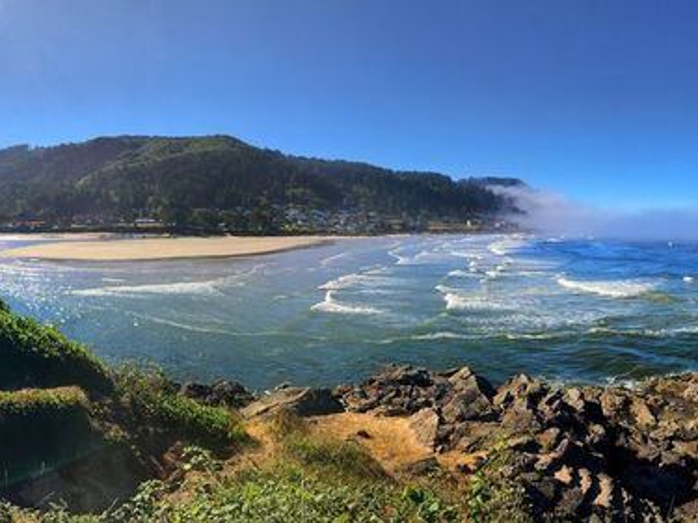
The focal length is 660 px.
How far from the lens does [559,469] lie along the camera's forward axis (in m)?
10.5

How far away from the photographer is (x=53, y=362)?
1429 cm

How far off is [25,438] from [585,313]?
87.2 ft

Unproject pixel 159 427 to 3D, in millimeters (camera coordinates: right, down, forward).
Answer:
(-3412, 3194, 14043)

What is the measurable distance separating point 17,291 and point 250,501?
44.7 m

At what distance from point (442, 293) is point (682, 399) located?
24.7m

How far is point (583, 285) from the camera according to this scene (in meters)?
44.6

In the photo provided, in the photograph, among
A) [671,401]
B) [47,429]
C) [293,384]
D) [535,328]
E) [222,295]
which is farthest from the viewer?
[222,295]

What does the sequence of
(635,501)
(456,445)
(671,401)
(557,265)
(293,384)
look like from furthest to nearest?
(557,265) → (293,384) → (671,401) → (456,445) → (635,501)

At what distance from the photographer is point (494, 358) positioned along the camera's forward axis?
24.5 meters

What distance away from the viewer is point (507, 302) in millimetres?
36827

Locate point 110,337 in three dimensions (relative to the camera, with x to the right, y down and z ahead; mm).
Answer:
(-9414, 3218, 31212)

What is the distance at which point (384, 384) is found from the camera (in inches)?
770

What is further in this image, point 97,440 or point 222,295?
point 222,295

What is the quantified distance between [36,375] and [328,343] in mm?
14784

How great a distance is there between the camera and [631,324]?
94.3ft

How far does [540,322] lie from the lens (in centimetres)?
3018

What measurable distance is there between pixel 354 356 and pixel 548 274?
32.7 meters

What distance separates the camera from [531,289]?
141 ft

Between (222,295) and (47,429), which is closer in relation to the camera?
(47,429)

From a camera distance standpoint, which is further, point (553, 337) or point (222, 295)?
point (222, 295)

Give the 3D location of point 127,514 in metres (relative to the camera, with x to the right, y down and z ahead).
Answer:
(-2.68, 3.27, 9.53)

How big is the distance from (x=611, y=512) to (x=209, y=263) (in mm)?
57639
